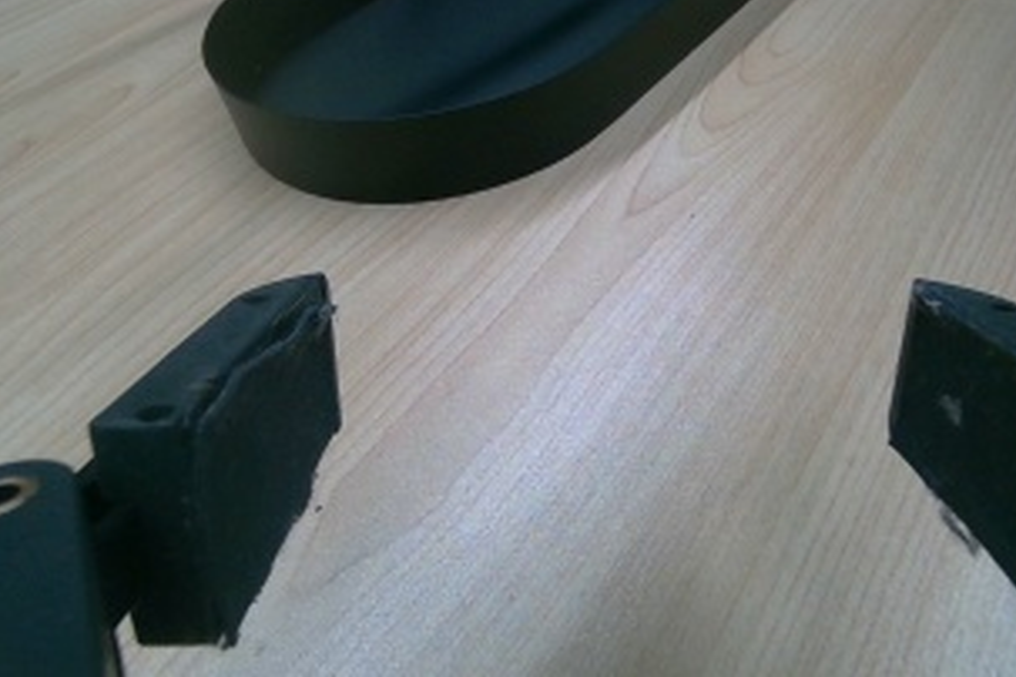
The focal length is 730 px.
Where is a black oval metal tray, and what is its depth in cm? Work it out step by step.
Location: (430, 51)
Endpoints: (206, 36), (705, 36)
Size in the image = 705 - 206 = 499 px
Real size: about 17.7 cm
Distance = focal length * real size / size in the image = 730 * 17.7 / 499 = 25.9 cm
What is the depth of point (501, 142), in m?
0.214
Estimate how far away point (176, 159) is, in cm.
25.4
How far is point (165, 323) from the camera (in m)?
0.198
